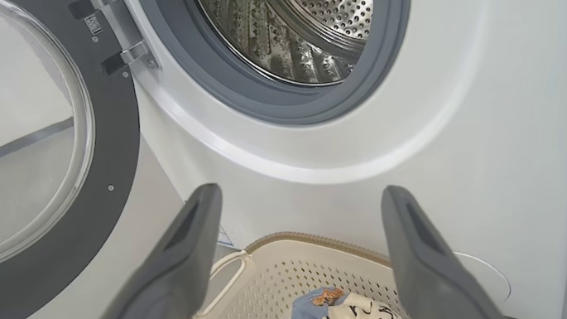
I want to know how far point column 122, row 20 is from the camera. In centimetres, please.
54.0

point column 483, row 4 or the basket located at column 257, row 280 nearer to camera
point column 483, row 4

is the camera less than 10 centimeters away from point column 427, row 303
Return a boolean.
true

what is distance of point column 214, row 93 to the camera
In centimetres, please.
55.6

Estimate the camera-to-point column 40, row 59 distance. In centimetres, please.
48.1

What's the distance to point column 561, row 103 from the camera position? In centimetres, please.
32.0

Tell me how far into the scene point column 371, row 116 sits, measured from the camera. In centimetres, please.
44.8

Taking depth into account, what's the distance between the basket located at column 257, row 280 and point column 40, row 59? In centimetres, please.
40.6

